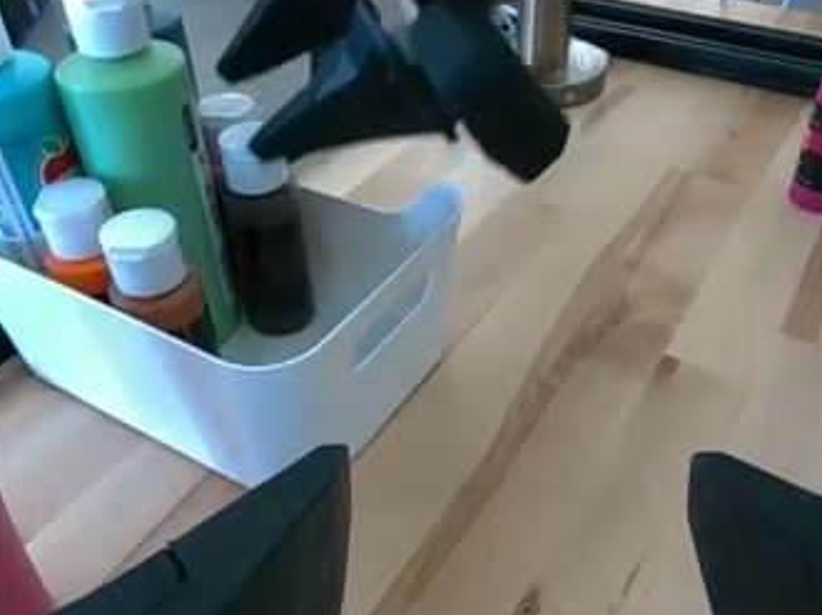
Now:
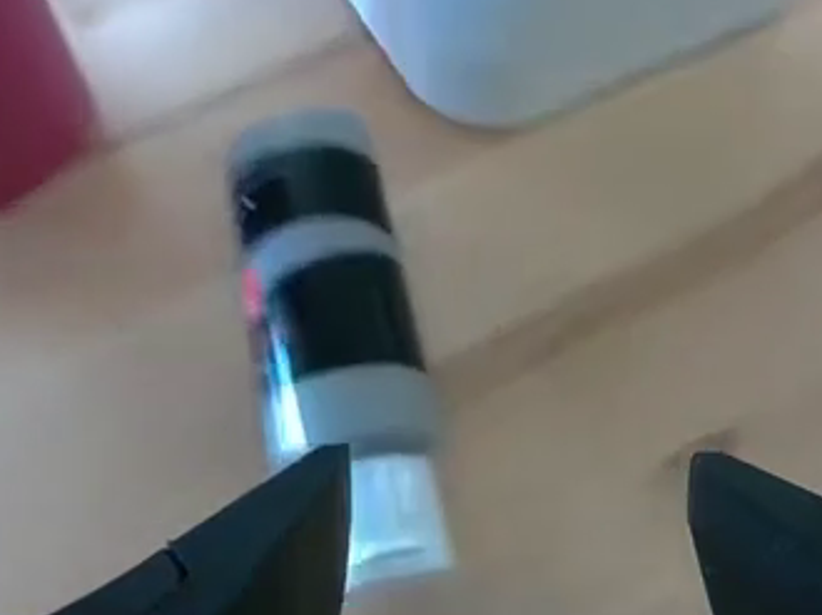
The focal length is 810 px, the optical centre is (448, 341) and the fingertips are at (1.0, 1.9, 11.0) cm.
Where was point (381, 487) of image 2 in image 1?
out of view
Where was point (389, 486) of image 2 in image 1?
out of view
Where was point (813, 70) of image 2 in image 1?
[475, 379]
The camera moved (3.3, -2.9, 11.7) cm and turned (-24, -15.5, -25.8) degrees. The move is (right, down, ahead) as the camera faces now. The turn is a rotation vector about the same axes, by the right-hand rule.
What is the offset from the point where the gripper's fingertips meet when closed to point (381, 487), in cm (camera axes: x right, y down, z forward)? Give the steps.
Same point in image 1: out of view, so can't triangulate
Depth ≈ 14.3 cm
Right of the camera = (x − centre x) × depth / focal length = (381 − 448) × 14.3 / 810 = -1.2 cm
Down from the camera = (y − centre y) × depth / focal length = (487 − 341) × 14.3 / 810 = 2.6 cm
From the fingertips = (right, down, depth) − fingertips = (-1.2, 2.6, 14.3) − (1.0, 1.9, 11.0) = (-2.2, 0.7, 3.3) cm
Between the fingers? no
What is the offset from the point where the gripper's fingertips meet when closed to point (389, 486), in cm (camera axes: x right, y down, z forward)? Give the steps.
Same point in image 1: out of view, so can't triangulate
Depth ≈ 14.3 cm
Right of the camera = (x − centre x) × depth / focal length = (389 − 448) × 14.3 / 810 = -1.0 cm
Down from the camera = (y − centre y) × depth / focal length = (486 − 341) × 14.3 / 810 = 2.6 cm
From the fingertips = (right, down, depth) − fingertips = (-1.0, 2.6, 14.3) − (1.0, 1.9, 11.0) = (-2.0, 0.7, 3.3) cm
Between the fingers? no
